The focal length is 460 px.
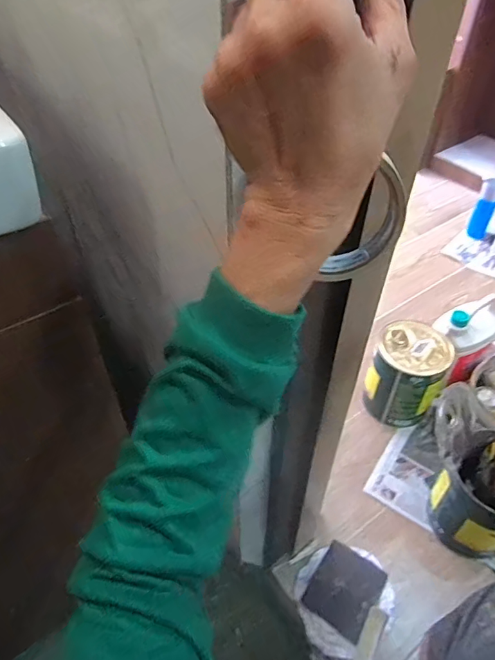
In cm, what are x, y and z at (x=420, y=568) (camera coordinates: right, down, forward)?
(33.4, 45.9, 88.9)

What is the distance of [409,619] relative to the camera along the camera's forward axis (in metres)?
0.827

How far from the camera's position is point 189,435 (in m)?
0.252

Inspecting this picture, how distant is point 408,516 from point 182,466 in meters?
0.860

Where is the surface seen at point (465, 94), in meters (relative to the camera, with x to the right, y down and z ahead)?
(0.839, -0.906, 1.777)

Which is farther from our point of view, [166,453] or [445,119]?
[445,119]

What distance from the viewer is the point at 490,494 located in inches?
35.59

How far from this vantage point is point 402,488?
1.010 metres

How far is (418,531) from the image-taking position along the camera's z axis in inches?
36.51

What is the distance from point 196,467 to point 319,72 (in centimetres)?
20.1

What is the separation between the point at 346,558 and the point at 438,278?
3.334 feet

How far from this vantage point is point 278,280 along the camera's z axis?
0.232 meters

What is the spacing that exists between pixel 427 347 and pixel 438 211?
88.0cm

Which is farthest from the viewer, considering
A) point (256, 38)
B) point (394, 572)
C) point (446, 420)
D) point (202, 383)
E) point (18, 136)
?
point (394, 572)

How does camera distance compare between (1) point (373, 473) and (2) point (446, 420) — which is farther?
(1) point (373, 473)

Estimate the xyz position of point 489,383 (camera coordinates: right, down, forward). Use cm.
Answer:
(58.3, 12.9, 111.1)

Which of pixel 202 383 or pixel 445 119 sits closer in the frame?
pixel 202 383

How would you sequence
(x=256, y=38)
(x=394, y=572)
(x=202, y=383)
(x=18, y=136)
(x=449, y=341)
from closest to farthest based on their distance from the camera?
(x=256, y=38) → (x=202, y=383) → (x=18, y=136) → (x=394, y=572) → (x=449, y=341)

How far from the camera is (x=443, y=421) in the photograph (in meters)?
0.787

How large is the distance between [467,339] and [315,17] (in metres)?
1.003

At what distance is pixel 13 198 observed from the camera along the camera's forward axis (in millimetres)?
356

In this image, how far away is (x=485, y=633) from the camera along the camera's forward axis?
2.286ft

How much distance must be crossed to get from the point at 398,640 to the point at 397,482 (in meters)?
0.303
